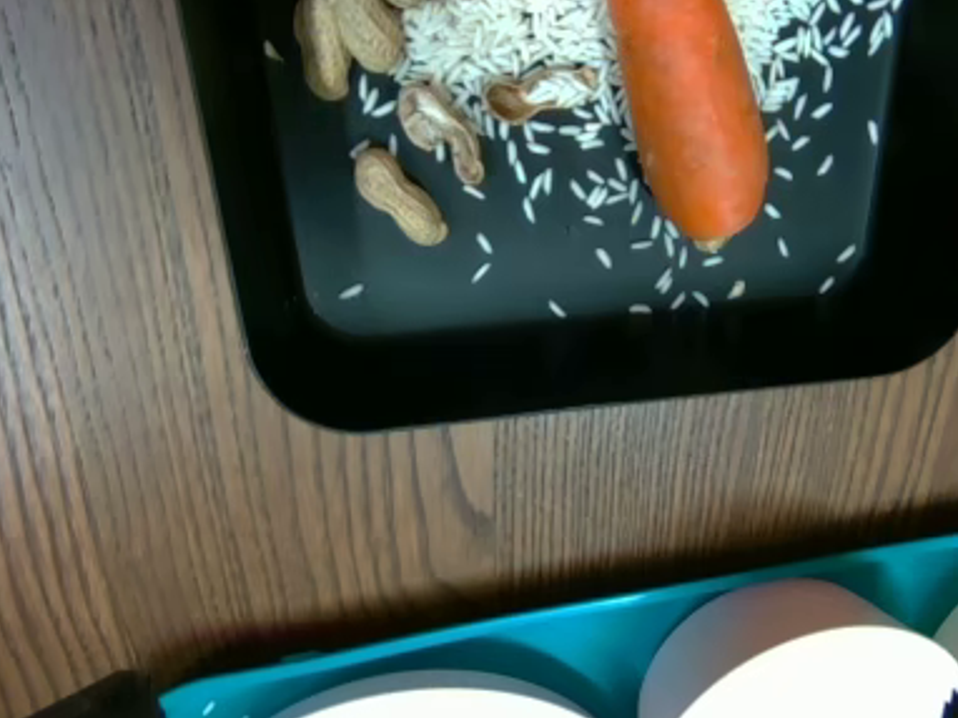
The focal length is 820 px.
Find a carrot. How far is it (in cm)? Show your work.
Position in the image: (688, 84)
Endpoints: (634, 115), (751, 90)
Size in the image = √((751 - 634)² + (115 - 90)²) = 120 px
Actual size ≈ 2.8 cm
Depth = focal length · actual size / size in the image = 820 · 2.8 / 120 = 19.1 cm
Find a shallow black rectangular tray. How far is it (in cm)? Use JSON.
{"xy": [455, 350], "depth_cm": 22.9}
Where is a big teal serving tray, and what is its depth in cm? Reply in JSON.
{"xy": [578, 648], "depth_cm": 29.1}
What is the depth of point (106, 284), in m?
0.209
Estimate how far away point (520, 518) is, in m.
0.267
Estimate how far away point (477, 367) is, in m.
0.226
